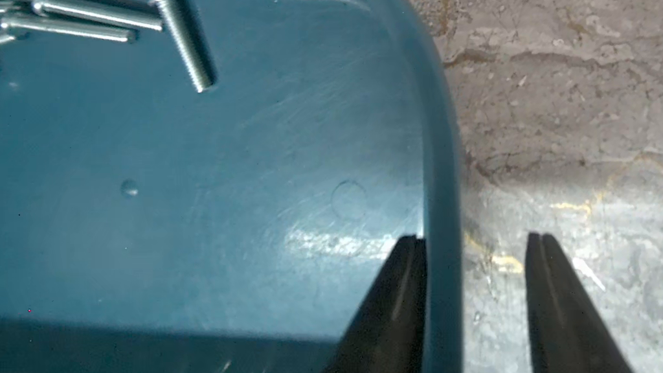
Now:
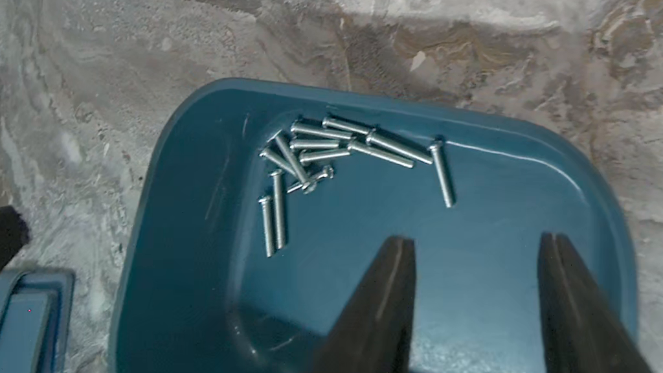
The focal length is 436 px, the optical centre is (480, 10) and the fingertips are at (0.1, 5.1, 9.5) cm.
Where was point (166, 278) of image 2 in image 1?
out of view
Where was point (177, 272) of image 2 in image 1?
out of view
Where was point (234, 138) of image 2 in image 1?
out of view
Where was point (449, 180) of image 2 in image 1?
[201, 49]
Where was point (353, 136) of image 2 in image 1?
[12, 6]
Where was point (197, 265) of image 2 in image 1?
out of view
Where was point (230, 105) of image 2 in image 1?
out of view
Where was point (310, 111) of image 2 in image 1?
out of view
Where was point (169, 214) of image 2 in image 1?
out of view
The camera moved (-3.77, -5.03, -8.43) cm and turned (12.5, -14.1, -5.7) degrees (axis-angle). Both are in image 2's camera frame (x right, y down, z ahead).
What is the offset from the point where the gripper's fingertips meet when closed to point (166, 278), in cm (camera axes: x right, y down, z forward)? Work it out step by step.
In image 1: out of view, so can't triangulate
Estimated depth ≈ 23.6 cm
Right of the camera ≈ -17.0 cm
Down from the camera ≈ 13.6 cm
From the fingertips = (right, down, depth) - fingertips = (-17.0, 13.6, 23.6) - (0.1, 5.1, 9.5) = (-17.1, 8.5, 14.1) cm
If I closed now, would that point be between the fingertips? no
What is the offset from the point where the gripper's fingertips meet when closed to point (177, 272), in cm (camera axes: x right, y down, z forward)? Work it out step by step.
In image 1: out of view, so can't triangulate
Estimated depth ≈ 24.1 cm
Right of the camera ≈ -16.8 cm
Down from the camera ≈ 13.6 cm
From the fingertips = (right, down, depth) - fingertips = (-16.8, 13.6, 24.1) - (0.1, 5.1, 9.5) = (-16.9, 8.5, 14.6) cm
If I closed now, would that point be between the fingertips? no
